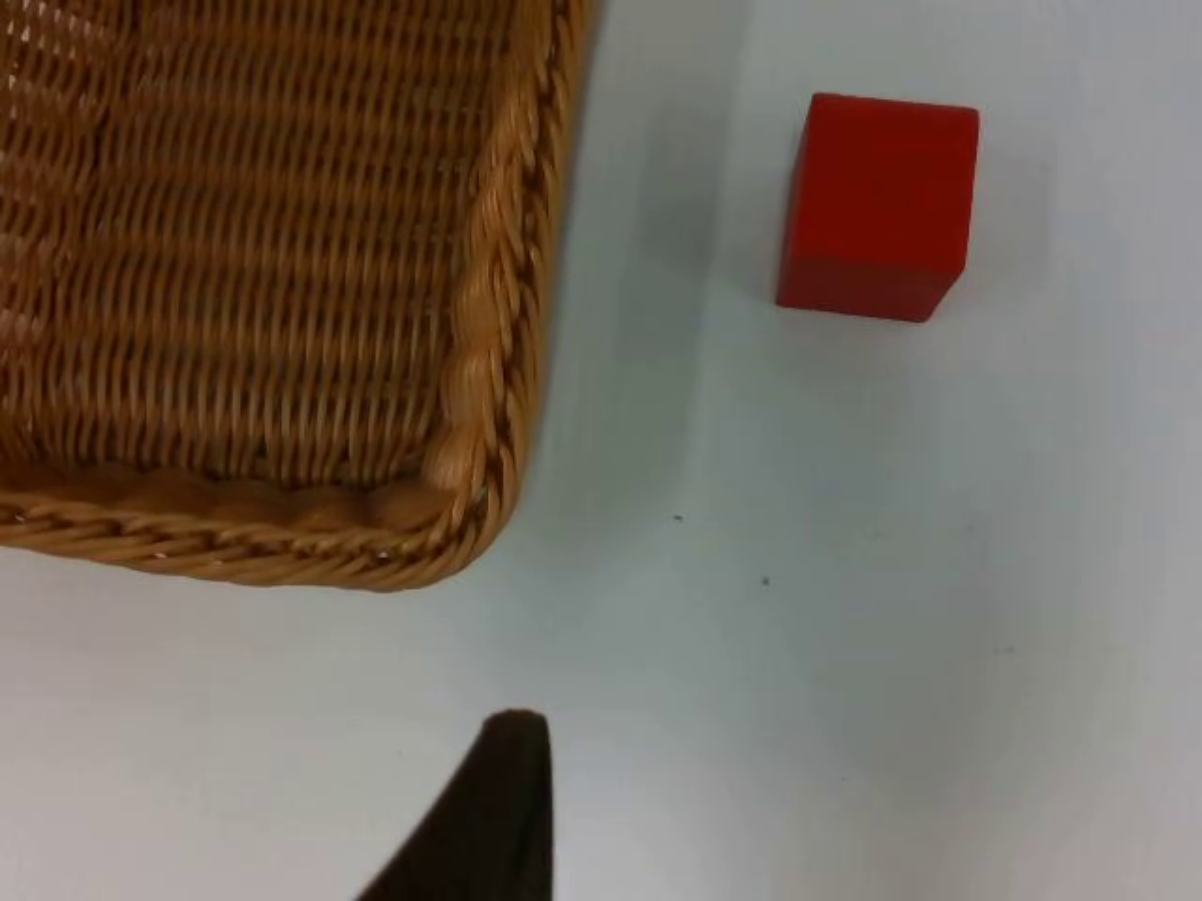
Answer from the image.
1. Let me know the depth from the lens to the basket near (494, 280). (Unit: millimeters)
Maybe 325 mm.
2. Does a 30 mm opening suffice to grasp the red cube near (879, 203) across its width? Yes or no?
No
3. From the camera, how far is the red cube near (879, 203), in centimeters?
The camera is 33.3 cm from the red cube near (879, 203).
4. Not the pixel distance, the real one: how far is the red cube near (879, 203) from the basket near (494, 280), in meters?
The distance is about 0.113 m.
